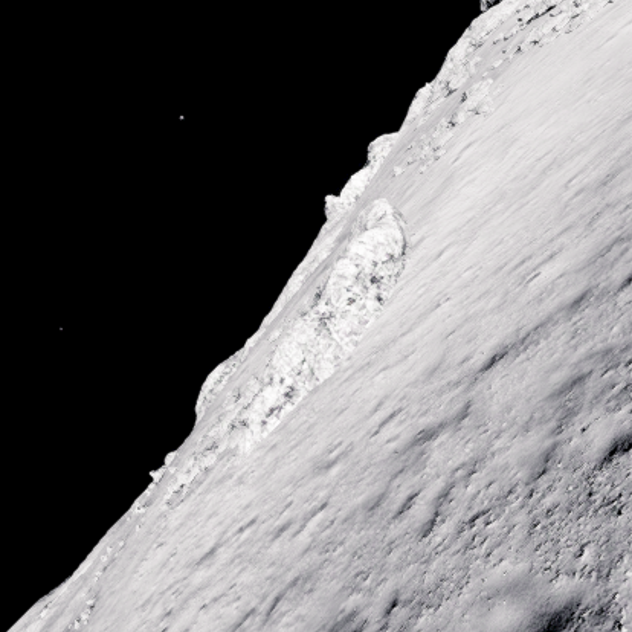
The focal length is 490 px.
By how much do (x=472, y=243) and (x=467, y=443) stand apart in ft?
35.4

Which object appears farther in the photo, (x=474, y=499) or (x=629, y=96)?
(x=629, y=96)

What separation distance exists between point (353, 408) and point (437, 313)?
4.04m

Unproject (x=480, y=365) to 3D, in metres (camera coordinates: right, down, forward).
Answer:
(3.76, 1.13, 10.92)

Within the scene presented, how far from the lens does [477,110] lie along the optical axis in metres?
29.1

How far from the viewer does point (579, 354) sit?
318 inches

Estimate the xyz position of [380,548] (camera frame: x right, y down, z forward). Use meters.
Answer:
(1.17, 4.10, 8.55)

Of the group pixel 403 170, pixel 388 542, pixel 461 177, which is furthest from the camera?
pixel 403 170

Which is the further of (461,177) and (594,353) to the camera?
(461,177)

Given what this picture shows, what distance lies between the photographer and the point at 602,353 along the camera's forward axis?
7578 mm

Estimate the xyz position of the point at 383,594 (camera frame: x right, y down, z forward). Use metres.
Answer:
(1.08, 4.33, 7.53)

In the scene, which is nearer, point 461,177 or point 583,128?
point 583,128

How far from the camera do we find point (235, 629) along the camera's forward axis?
10915mm

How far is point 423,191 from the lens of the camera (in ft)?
87.7

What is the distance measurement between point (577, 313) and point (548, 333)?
2.15 feet

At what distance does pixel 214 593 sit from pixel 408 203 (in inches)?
832

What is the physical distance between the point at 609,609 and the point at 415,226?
68.8 ft

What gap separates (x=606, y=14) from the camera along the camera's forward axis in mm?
25638

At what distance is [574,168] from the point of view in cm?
1565

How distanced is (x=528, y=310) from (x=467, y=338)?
1878 millimetres

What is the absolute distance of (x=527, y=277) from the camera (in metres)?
12.4

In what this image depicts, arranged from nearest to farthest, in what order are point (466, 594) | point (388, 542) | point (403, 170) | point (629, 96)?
point (466, 594)
point (388, 542)
point (629, 96)
point (403, 170)

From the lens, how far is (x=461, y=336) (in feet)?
42.1
